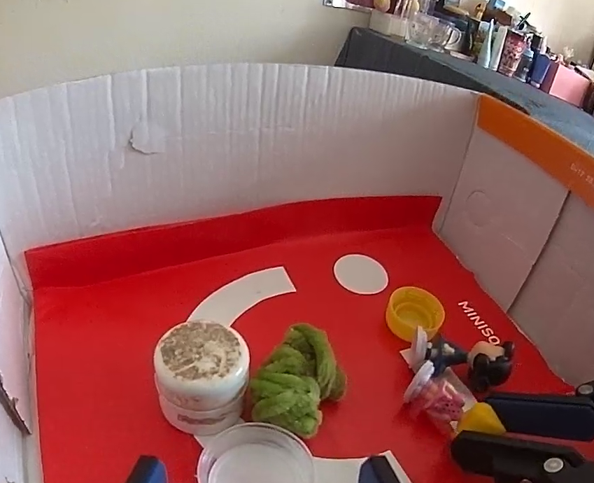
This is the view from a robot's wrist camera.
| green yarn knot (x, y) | <293, 382> |
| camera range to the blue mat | not in view |
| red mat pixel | <122, 319> |
